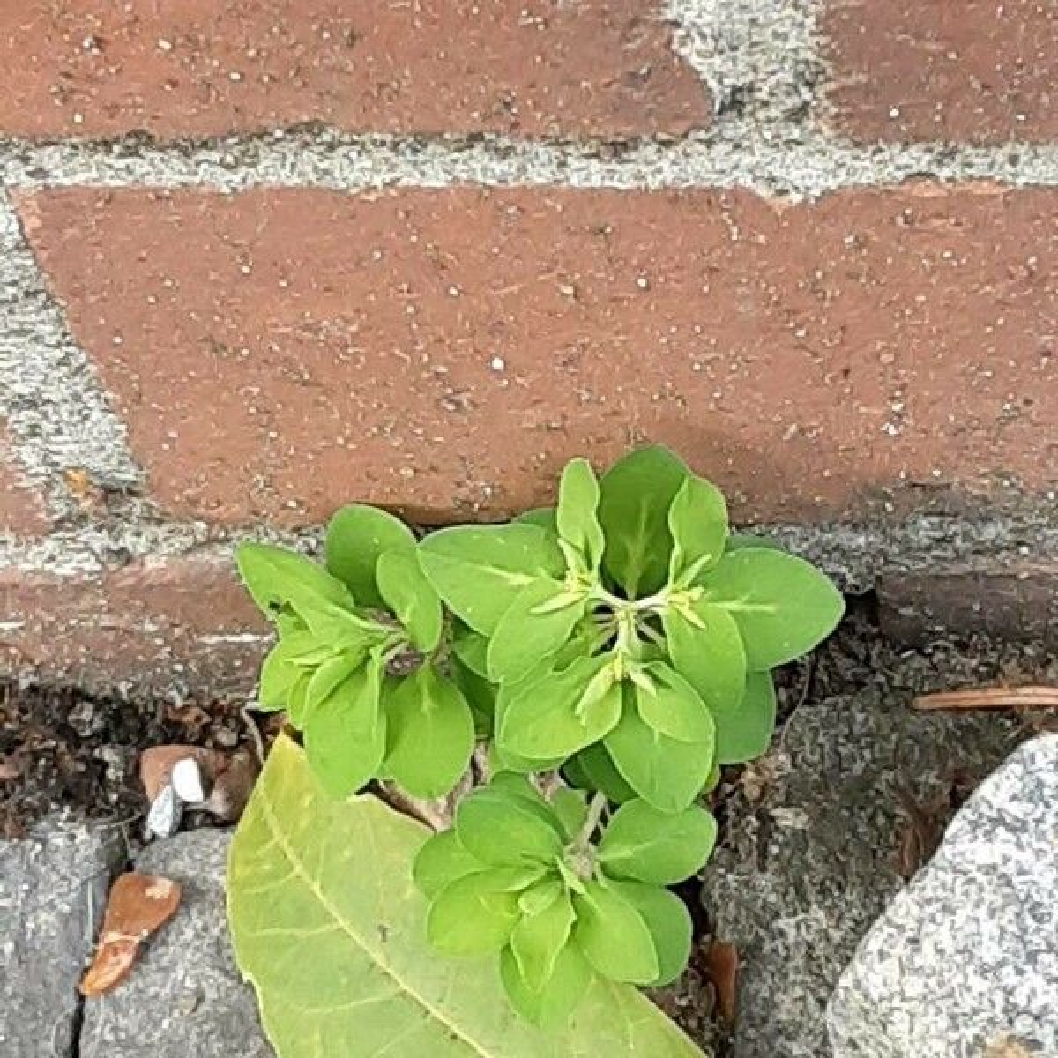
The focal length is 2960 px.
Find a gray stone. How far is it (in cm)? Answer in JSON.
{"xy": [182, 972], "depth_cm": 63.6}
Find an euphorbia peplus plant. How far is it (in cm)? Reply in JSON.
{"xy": [551, 702], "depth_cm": 52.7}
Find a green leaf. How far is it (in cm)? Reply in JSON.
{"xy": [639, 517], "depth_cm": 54.8}
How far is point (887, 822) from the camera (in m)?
0.613
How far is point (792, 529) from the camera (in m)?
0.595
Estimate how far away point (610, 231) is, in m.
0.516
